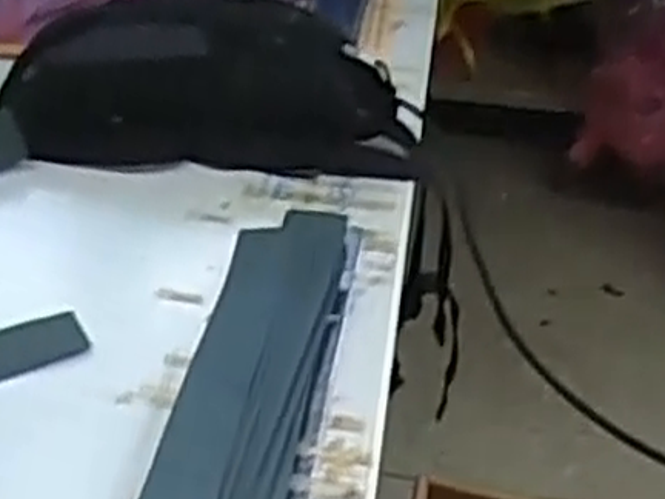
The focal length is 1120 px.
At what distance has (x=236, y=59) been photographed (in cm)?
76.8

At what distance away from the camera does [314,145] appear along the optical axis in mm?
773

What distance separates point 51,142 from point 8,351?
0.18 metres

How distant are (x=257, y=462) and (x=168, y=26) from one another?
14.24 inches

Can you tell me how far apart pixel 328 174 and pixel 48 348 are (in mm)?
242

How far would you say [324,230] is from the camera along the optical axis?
2.361 ft

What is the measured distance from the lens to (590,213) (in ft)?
6.35

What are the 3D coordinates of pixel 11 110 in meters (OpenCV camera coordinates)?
(-0.217, -0.095, 0.742)

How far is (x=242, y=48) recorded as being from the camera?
0.78 meters

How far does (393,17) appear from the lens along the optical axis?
943mm

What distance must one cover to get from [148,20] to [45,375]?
0.29 meters

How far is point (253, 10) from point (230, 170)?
13.0 centimetres

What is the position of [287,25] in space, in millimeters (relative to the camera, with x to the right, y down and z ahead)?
(-33, -156, 781)

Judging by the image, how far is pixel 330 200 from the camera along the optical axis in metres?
0.76

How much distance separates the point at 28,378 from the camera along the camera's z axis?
0.61 m

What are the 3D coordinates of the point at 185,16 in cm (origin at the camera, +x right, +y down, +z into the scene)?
(-10.8, -17.0, 81.3)

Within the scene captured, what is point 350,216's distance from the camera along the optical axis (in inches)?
29.37
